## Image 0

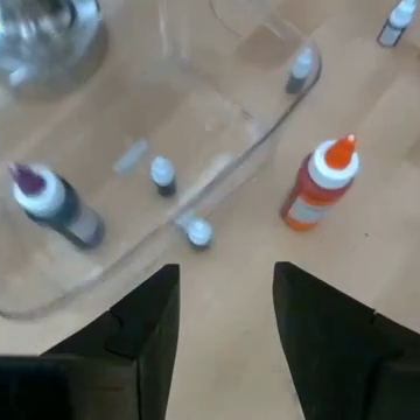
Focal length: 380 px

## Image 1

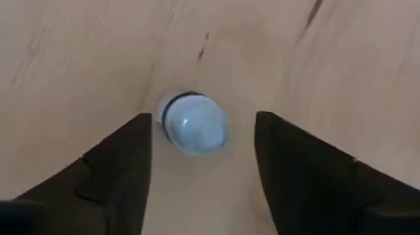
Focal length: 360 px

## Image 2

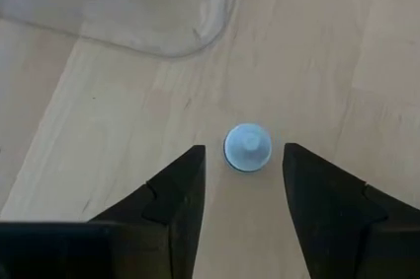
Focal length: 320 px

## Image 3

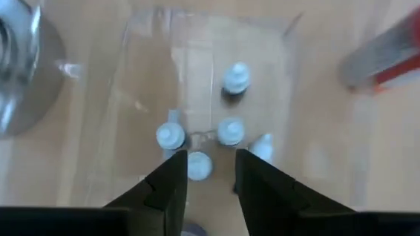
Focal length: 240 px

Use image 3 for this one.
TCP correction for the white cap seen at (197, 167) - left by 6 mm, then down by 22 mm
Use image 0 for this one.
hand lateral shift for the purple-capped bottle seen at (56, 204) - left by 90 mm
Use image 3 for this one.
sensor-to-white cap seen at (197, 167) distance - 145 mm
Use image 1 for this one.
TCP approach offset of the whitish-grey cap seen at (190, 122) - 8 mm
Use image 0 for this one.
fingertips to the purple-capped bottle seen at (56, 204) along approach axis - 131 mm
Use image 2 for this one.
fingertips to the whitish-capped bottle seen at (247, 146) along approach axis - 30 mm
